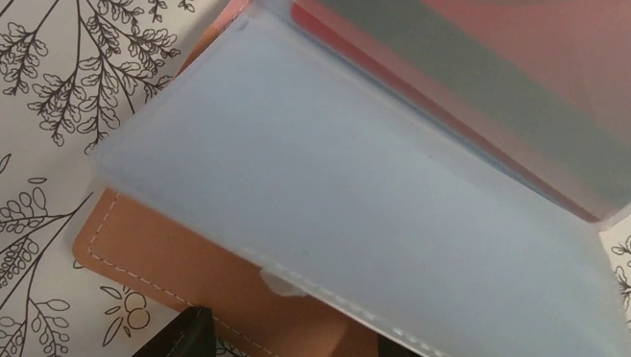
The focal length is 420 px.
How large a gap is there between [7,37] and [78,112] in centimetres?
2.2

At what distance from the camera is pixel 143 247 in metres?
0.09

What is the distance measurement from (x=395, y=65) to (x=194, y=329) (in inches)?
2.68

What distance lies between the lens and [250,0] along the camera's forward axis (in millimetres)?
96

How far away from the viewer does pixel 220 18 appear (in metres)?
0.10

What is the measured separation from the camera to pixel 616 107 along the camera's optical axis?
0.10 meters

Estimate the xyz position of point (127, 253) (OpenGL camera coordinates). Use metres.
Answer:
(-0.043, -0.017, -0.091)

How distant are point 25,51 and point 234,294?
7.2cm

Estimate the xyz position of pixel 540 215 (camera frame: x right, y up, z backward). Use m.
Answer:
(0.049, -0.008, -0.093)

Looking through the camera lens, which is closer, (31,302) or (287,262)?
(287,262)

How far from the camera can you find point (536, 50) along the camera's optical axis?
0.09 m

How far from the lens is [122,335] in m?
0.09

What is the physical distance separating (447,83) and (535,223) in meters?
0.04

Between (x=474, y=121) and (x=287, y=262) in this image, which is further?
(x=474, y=121)

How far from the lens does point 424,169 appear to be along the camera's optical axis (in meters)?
0.08

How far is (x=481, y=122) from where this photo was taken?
9.4 centimetres

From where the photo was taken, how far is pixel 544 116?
0.312 feet

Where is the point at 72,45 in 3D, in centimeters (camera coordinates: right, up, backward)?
(-5.5, 3.0, -9.1)

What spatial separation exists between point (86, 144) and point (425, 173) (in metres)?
0.07

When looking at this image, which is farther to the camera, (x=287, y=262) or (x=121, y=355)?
(x=121, y=355)

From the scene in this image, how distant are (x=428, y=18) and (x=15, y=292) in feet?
0.36
